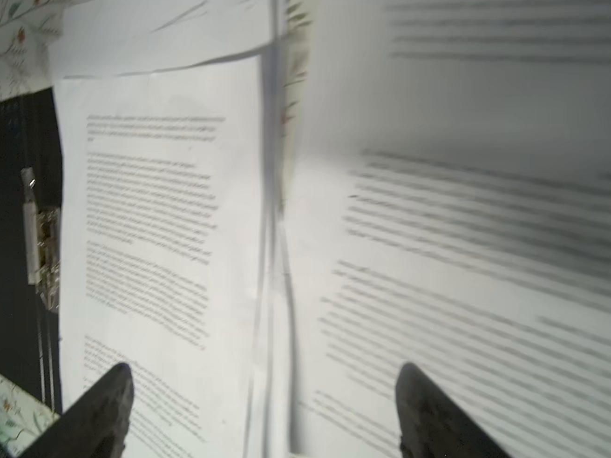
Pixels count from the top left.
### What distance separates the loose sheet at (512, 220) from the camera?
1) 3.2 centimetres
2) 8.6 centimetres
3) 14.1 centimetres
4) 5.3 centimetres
3)

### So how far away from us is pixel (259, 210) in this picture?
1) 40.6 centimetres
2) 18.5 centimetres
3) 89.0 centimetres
2)

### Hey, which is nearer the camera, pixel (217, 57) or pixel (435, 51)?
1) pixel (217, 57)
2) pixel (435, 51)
2)

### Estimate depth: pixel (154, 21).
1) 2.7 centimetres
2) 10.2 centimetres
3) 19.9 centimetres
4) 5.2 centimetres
3)

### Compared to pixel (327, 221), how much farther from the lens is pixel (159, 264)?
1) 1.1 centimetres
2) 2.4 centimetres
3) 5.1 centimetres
3)

